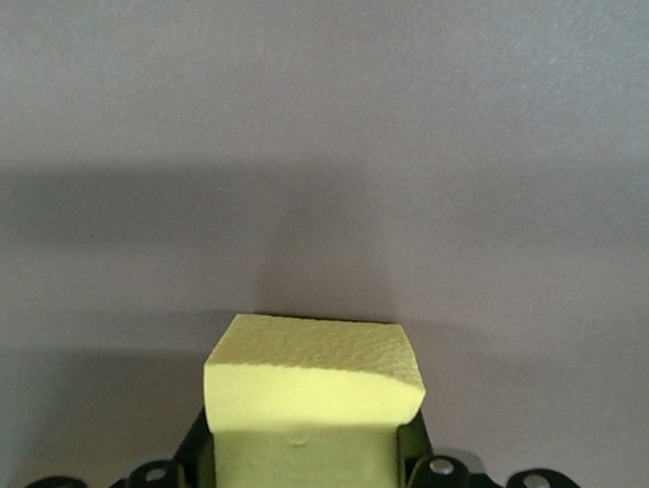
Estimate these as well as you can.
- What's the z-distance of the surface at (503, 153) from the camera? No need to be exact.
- 0.18 m
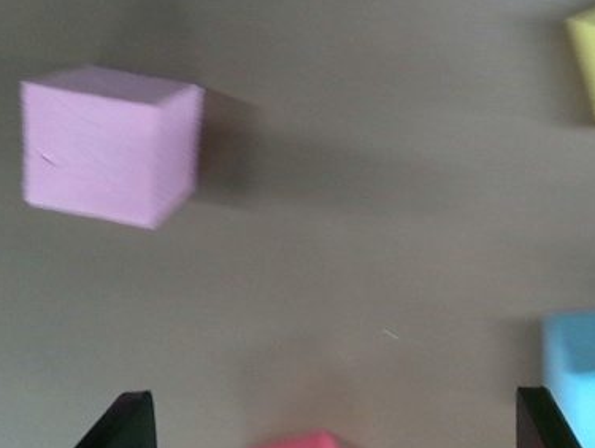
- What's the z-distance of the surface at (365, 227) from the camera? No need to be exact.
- 0.34 m
